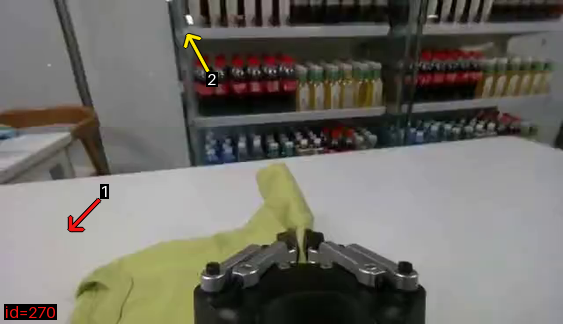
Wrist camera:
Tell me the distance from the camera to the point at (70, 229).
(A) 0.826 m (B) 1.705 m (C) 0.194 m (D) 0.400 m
D

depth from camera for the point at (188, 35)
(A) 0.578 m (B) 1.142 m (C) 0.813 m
B

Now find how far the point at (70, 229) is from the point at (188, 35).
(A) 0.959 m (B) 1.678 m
A

